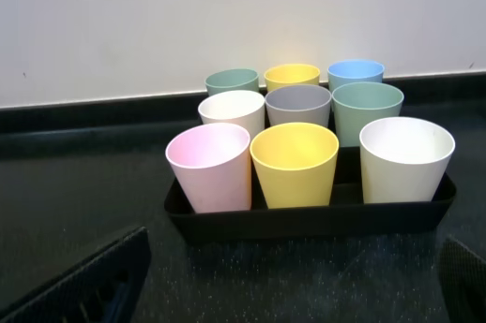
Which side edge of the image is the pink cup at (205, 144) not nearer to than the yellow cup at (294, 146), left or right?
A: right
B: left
A: right
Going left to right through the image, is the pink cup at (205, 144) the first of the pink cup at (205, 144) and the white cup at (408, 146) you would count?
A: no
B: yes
B: yes
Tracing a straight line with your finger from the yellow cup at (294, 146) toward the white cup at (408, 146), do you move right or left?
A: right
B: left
A: right
